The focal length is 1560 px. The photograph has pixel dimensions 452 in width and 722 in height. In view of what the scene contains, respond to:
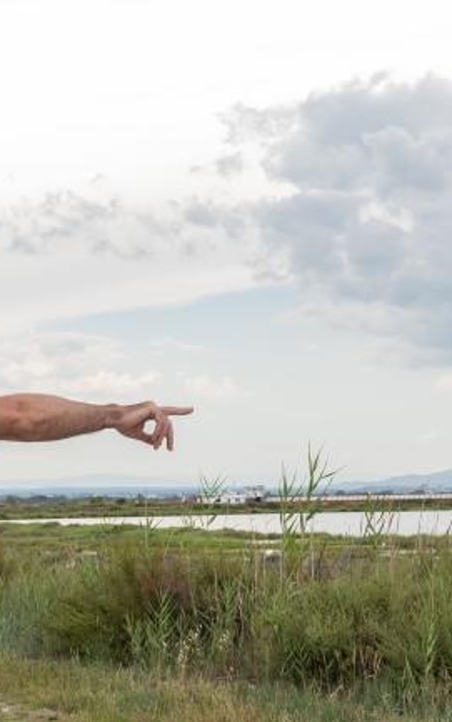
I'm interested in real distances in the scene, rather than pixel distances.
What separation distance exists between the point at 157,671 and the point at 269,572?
1658mm

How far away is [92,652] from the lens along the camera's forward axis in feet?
50.1

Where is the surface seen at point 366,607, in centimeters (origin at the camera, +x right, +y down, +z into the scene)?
(119, 210, 1308)

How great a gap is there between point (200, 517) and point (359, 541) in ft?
4.73

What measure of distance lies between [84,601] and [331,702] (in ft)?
15.7

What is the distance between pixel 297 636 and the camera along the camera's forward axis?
43.4 ft

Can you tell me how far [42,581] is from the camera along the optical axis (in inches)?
702

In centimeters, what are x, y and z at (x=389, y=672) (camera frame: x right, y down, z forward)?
(133, 253, 1246)

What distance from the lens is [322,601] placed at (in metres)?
13.3

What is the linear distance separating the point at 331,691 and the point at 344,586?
46.2 inches

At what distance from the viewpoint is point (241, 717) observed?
428 inches

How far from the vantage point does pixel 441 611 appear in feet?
40.5

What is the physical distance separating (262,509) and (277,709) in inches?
82.3

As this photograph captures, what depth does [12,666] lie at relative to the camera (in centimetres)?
1462

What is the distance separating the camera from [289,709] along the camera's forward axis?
37.9 ft

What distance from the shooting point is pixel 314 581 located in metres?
13.6

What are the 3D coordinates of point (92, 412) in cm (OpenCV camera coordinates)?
(-35, 14, 413)

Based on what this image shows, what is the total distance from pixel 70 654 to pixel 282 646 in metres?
3.25
